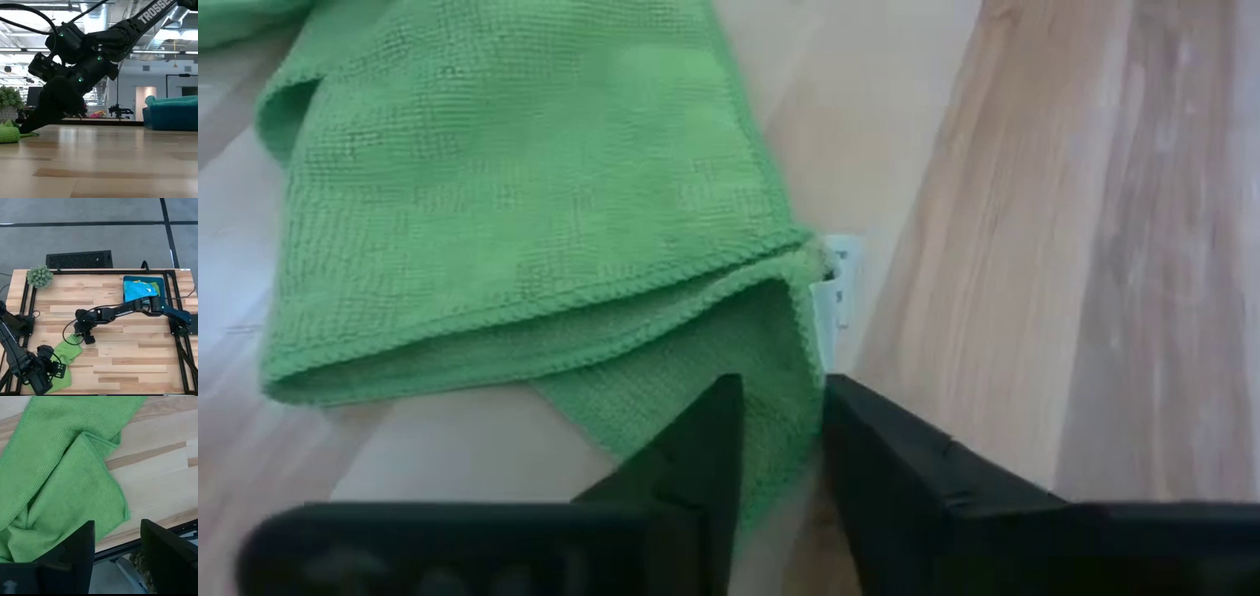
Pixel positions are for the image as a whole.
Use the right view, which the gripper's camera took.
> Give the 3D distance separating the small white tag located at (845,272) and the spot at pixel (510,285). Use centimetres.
7.3
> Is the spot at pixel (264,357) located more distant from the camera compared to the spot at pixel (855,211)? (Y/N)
N
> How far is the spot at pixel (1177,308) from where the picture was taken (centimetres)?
12.1
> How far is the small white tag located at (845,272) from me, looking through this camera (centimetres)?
12.5
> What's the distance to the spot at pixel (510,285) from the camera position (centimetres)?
11.0
